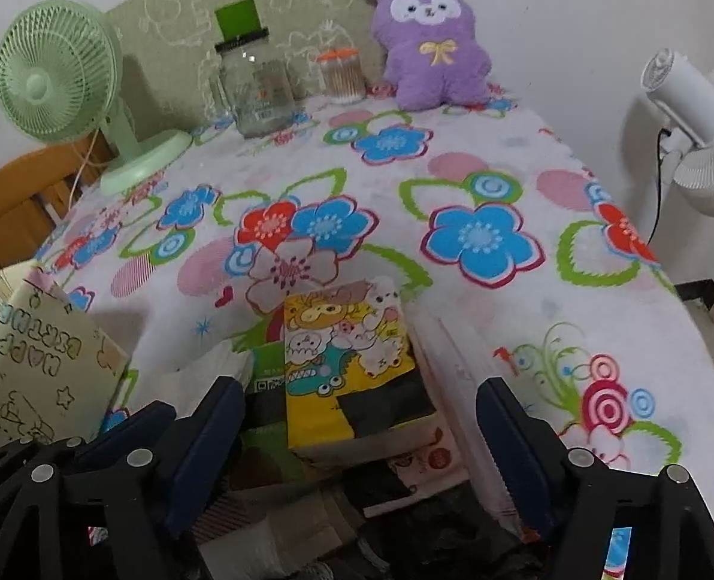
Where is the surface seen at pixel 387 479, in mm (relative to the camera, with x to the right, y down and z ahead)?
(11, 70, 122)

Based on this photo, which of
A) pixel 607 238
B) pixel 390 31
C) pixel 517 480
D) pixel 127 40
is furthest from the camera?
pixel 127 40

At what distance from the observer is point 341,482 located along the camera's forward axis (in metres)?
0.127

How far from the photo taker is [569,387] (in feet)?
0.499

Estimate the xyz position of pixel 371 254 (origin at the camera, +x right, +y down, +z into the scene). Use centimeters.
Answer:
(0.9, -2.4, 24.3)

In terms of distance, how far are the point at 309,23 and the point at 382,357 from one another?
53.8 cm

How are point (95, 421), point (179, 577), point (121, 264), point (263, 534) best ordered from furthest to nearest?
point (121, 264) → point (95, 421) → point (263, 534) → point (179, 577)

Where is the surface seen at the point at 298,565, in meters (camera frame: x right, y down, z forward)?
(-0.021, 0.100, 0.105)

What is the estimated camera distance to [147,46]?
447 millimetres

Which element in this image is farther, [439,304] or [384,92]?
[384,92]

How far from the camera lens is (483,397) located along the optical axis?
104mm

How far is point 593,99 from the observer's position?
49.7cm

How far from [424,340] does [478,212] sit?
136 mm

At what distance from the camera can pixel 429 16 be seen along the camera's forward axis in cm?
35.6

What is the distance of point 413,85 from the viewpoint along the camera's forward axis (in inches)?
15.27

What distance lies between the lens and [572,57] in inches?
17.69

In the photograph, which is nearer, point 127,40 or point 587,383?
point 587,383

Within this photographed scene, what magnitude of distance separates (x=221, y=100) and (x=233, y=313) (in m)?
0.481

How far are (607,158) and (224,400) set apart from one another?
77.6 centimetres

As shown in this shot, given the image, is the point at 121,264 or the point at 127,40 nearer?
the point at 121,264

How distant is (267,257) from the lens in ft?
0.864

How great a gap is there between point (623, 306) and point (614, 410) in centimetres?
6.9

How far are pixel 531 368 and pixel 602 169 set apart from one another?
66.0 centimetres
